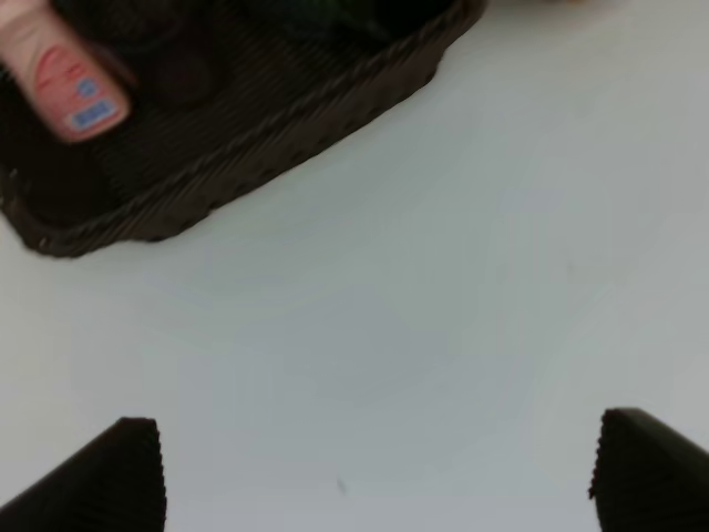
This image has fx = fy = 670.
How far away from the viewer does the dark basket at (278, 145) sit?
Its depth is about 0.374 meters.
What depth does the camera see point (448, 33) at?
Approximately 0.364 meters.
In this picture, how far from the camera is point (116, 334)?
0.454 meters or so.
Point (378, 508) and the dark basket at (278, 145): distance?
About 0.226 meters apart.
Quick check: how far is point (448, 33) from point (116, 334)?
approx 0.285 meters
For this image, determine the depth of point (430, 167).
0.445 meters from the camera.
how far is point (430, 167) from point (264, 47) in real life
0.138 meters
